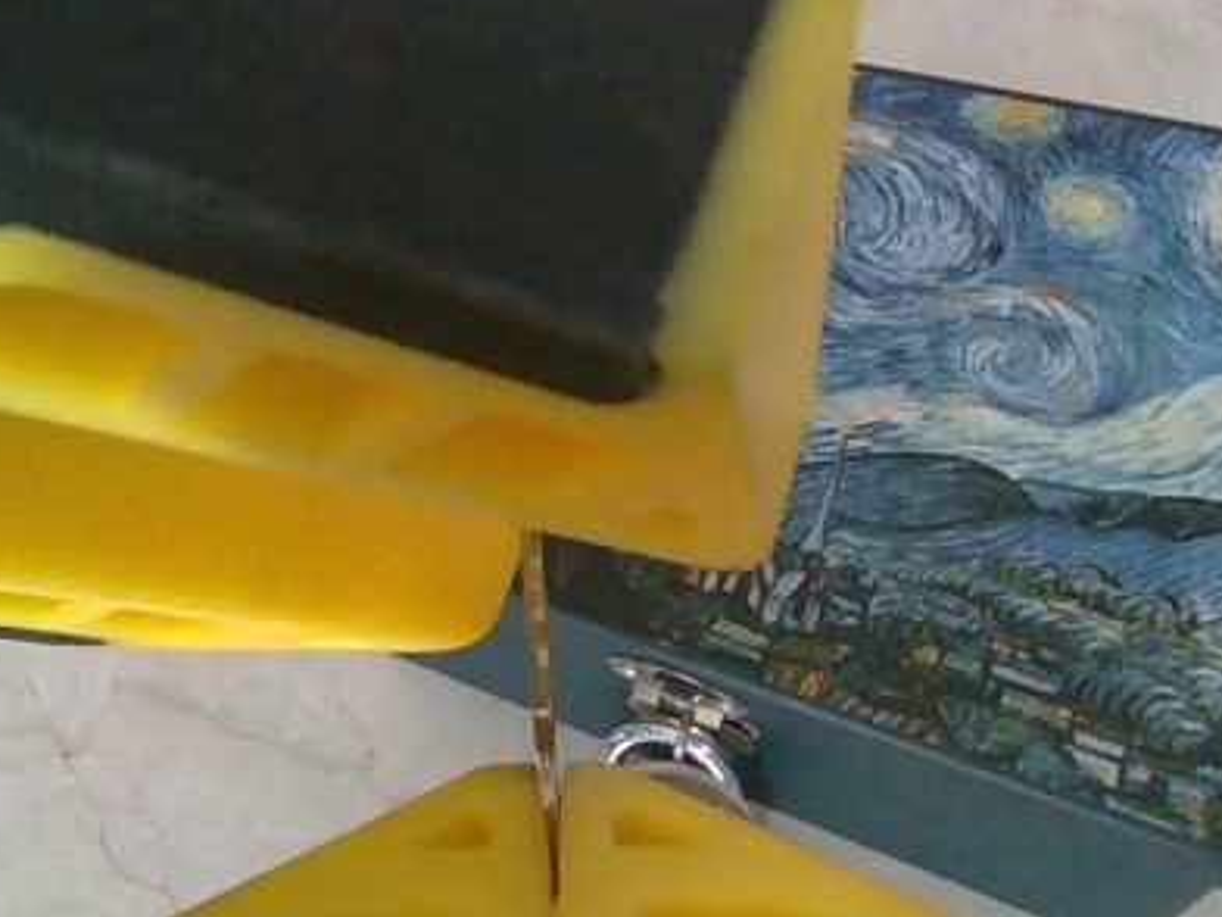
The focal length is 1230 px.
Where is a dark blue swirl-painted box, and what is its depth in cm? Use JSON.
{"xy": [1036, 650], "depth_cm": 17.4}
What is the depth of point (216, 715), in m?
0.271
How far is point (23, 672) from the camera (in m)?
0.285
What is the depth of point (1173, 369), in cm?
19.4
